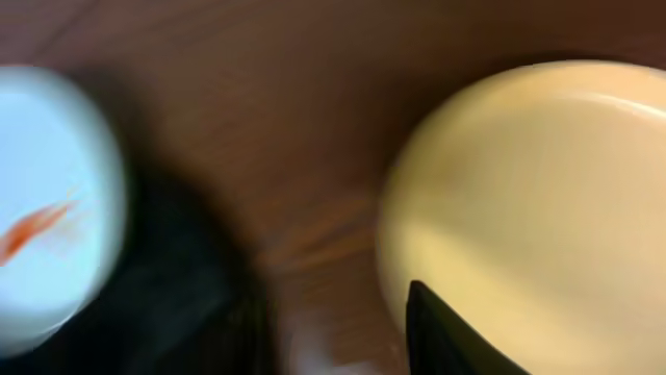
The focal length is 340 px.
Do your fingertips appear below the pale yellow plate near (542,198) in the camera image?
Yes.
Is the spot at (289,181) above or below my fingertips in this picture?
Above.
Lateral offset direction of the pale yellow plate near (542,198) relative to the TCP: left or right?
Right.
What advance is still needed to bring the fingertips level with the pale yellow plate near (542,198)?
10.0 centimeters.
